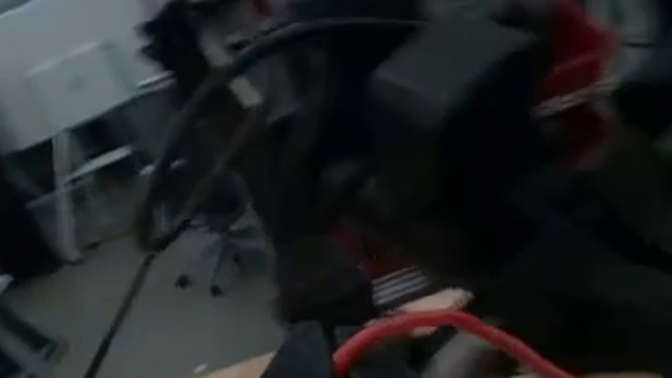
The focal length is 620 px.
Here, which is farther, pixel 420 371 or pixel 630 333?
pixel 420 371

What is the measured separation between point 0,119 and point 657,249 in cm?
472.2

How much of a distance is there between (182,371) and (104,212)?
8.533 ft

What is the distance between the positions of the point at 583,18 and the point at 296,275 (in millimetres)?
1756

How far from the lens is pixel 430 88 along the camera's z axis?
0.203 metres

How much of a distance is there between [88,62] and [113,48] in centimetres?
19.6

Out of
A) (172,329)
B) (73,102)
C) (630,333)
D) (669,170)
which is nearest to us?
(630,333)

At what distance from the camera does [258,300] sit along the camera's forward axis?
2.829 m

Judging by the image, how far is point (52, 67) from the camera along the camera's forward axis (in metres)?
4.193

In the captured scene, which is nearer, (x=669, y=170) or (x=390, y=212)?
(x=669, y=170)

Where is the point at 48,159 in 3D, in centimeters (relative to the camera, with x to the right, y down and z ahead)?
(-214.9, -22.2, 448.6)

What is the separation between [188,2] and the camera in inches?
18.00

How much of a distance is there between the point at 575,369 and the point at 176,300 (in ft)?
10.444

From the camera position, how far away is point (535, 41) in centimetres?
20.4

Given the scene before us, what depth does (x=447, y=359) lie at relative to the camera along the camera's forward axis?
1.928ft

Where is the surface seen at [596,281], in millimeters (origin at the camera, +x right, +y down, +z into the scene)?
(79, 29, 193)

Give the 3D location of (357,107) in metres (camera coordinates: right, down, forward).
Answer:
(0.008, -0.033, 0.264)

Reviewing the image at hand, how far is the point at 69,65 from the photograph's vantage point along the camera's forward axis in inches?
165.89

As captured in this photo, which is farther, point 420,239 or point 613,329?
point 420,239

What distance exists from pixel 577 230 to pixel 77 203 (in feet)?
16.013

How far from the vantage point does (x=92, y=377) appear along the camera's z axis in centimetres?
268.9

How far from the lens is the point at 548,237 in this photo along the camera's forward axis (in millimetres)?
209

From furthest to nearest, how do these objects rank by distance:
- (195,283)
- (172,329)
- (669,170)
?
(195,283) → (172,329) → (669,170)
